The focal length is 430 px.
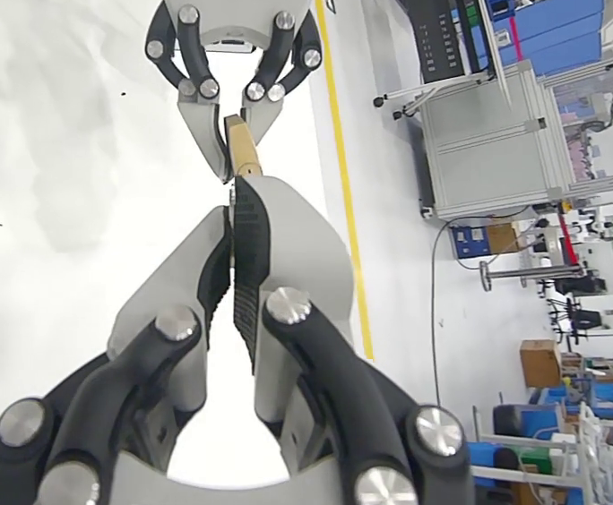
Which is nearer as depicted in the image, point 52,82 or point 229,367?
point 52,82

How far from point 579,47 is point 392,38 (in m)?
4.47

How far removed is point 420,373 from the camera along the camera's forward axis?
2.81 m

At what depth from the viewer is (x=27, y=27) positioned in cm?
23.1

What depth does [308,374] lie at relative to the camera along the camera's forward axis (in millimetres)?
83

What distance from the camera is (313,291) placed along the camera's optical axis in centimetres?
9.5

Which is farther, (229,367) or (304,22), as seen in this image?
(229,367)

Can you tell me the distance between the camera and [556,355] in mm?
5369

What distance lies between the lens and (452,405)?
3181mm

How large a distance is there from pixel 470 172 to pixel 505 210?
35.1cm

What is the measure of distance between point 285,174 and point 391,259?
7.474 feet

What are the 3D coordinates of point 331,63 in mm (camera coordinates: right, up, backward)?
(167, 1091, -2432)

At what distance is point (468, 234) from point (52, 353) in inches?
153.12

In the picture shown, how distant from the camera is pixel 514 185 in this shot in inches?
119.92

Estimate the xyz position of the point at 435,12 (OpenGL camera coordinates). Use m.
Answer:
(0.886, 1.625, -2.925)

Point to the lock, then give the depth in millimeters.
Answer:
(246, 159), 175 millimeters

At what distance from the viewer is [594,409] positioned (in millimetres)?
4813

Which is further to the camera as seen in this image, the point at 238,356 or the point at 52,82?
the point at 238,356
